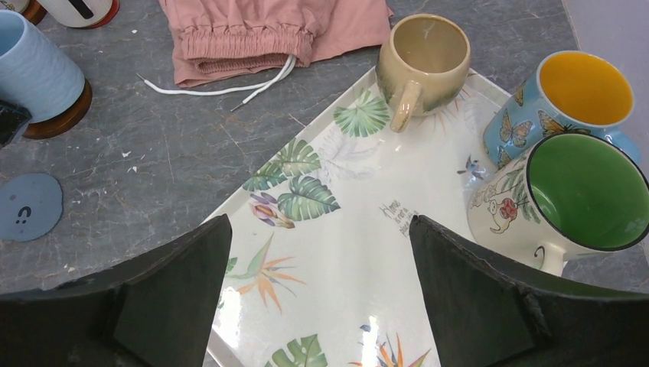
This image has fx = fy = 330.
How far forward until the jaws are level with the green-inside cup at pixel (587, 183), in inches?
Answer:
4.5 inches forward.
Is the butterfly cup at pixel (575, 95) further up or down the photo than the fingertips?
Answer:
In the photo, the butterfly cup at pixel (575, 95) appears further up.
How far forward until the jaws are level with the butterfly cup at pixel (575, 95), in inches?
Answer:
7.7 inches forward.
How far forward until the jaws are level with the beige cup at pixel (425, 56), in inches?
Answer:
11.3 inches forward.
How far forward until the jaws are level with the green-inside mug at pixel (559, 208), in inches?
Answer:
4.7 inches forward.
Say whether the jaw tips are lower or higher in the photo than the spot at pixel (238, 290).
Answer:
In the photo, the jaw tips appear higher than the spot at pixel (238, 290).
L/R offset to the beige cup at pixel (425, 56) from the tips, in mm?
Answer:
I'd say 124 millimetres to the right.
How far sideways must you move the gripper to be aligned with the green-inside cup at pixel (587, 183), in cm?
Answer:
Probably 25.0 centimetres to the right.
